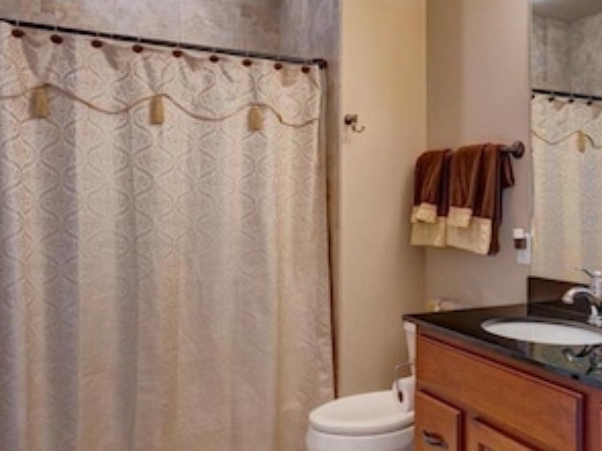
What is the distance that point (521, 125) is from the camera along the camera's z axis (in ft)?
6.77

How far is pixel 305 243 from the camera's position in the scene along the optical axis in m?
2.64

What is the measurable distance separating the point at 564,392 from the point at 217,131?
1767 mm

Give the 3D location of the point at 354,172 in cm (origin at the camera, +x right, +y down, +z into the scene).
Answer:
(25, -24, 256)

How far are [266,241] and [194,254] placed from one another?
30cm

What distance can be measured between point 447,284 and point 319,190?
2.35 ft

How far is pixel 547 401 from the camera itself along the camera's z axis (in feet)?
4.16

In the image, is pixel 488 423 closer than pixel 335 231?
Yes

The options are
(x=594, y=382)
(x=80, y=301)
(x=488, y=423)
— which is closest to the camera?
(x=594, y=382)

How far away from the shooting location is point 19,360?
2270 millimetres

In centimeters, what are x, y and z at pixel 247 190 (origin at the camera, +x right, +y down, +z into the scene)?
(-21, -15, 258)

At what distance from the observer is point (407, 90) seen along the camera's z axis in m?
2.62

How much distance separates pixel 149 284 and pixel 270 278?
486mm

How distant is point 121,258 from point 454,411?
4.71 ft

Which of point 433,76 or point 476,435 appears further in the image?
point 433,76

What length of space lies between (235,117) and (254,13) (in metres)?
0.94

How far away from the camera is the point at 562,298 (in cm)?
192

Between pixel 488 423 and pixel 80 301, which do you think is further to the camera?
pixel 80 301

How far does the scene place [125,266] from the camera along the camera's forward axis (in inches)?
95.9

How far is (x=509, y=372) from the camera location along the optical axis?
4.58ft

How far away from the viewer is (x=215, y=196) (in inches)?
99.7

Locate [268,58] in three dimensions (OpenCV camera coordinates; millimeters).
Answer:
(-129, -740, 2596)

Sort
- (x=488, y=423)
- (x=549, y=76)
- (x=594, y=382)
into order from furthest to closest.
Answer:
(x=549, y=76), (x=488, y=423), (x=594, y=382)
